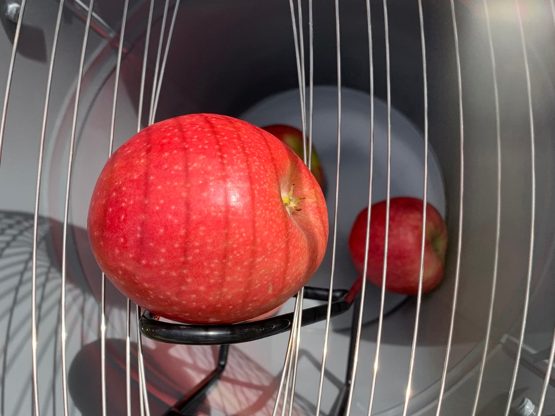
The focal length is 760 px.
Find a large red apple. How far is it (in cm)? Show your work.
Pixel: (208, 220)
Edge pixels: (89, 209), (327, 233)
Apparent size = sqrt((327 - 89)^2 + (233 - 209)^2) = 239 px
Actual size: about 7.8 cm
Distance from the camera = focal length * actual size / apparent size = 760 * 7.8 / 239 = 24.8 cm
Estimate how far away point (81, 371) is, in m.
0.312
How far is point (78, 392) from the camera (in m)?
0.307
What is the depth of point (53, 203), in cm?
32.9
